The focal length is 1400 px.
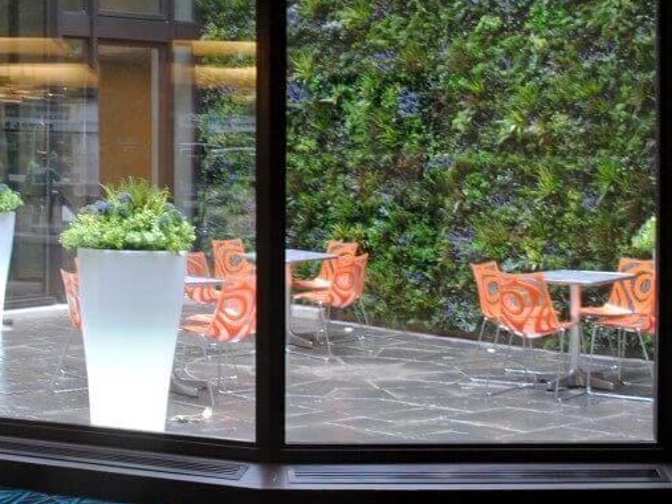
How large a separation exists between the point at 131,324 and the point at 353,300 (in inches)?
38.6

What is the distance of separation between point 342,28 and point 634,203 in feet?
4.65

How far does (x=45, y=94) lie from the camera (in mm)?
6171

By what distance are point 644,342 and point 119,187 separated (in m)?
2.32

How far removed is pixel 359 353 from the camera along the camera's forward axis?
5.91m

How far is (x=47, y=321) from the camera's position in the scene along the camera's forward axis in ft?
20.5

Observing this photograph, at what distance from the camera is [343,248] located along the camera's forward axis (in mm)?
5816

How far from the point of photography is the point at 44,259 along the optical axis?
20.5ft

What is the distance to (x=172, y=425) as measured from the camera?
19.5 feet

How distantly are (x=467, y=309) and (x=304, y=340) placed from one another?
2.32ft

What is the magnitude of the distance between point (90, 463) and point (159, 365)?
52 centimetres

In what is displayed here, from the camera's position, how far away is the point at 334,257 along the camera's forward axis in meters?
5.79

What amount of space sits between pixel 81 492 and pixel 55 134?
158 cm

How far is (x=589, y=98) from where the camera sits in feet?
19.5

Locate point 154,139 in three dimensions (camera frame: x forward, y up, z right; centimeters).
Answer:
(581, 47, -75)

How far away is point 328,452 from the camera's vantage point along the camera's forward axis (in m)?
5.82

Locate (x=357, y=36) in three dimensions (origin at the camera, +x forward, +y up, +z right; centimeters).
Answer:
(577, 88, 8)

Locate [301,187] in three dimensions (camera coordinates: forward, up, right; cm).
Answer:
(578, 26, -14)
